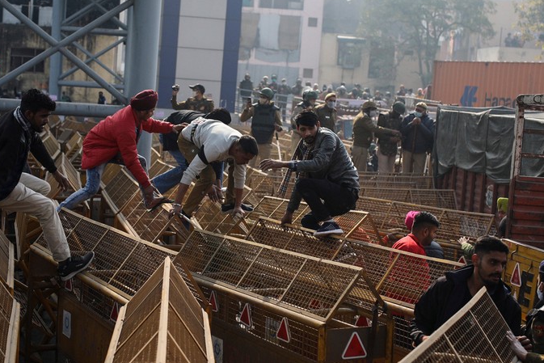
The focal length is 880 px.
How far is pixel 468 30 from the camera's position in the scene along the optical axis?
67.9 metres

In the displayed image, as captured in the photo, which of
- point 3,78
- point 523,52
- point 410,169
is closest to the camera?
point 3,78

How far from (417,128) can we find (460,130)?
1.16 m

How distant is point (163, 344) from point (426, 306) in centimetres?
220

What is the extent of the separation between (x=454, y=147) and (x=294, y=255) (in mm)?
11666

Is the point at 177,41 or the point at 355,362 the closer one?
the point at 355,362

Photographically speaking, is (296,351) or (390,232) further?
(390,232)

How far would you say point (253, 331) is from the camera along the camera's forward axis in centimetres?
664

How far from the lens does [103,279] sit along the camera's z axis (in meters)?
7.16

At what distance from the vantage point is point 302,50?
7443 cm

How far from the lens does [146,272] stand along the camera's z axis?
6997 mm

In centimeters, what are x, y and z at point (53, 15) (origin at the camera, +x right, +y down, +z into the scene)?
(-514, -390, 2036)

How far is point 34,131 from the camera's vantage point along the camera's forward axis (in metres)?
7.41

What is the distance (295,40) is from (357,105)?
41.2 m

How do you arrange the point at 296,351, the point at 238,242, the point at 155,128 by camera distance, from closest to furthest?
the point at 296,351, the point at 238,242, the point at 155,128

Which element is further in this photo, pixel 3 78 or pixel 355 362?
pixel 3 78

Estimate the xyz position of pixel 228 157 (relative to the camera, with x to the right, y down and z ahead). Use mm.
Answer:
(-450, -250, 9025)

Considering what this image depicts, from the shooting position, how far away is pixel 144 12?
38.2ft

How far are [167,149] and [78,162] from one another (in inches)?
93.1

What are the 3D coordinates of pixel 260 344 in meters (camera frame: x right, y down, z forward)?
(-0.08, 1.17, 6.34)

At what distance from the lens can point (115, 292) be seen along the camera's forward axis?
6.51m

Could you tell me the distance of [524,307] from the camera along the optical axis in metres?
8.76

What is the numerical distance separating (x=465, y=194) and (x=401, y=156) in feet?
7.74
